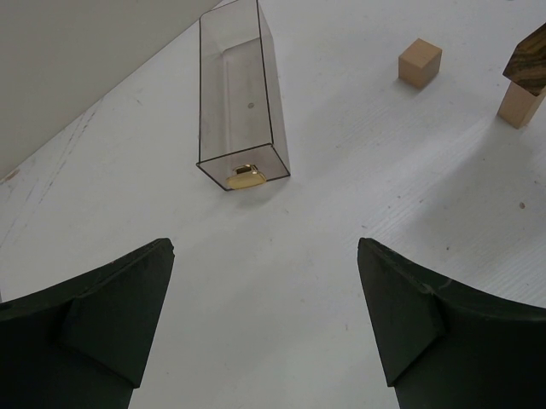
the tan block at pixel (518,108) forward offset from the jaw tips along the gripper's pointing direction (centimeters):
16.7
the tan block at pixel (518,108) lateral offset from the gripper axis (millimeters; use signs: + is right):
218
